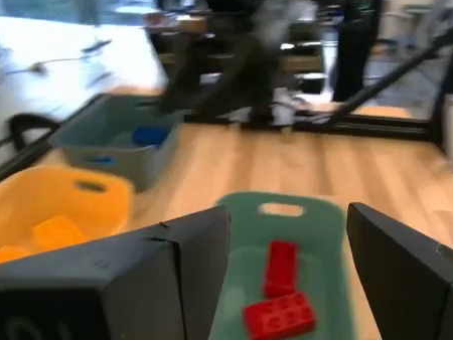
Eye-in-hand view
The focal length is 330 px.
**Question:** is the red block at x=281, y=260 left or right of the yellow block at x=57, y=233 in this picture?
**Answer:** right

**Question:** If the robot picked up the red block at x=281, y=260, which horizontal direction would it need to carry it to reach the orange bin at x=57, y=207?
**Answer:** left

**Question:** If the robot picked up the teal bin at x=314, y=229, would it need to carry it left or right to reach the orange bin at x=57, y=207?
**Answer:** left

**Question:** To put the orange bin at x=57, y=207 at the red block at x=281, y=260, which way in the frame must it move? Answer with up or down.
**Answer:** down

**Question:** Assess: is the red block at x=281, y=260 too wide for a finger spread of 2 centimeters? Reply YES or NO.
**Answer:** YES

